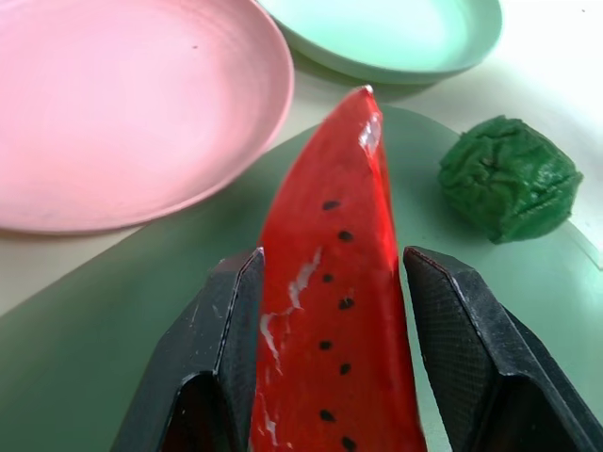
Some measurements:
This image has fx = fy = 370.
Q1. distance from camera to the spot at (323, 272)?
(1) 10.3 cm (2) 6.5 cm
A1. (1) 10.3 cm

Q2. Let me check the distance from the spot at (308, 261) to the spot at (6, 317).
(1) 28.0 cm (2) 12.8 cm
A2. (2) 12.8 cm

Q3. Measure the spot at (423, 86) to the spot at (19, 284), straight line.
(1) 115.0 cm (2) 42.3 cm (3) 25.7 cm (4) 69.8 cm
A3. (3) 25.7 cm

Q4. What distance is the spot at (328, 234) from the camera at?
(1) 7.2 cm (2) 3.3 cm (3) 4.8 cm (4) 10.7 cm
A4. (4) 10.7 cm

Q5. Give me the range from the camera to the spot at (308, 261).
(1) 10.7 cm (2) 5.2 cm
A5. (1) 10.7 cm

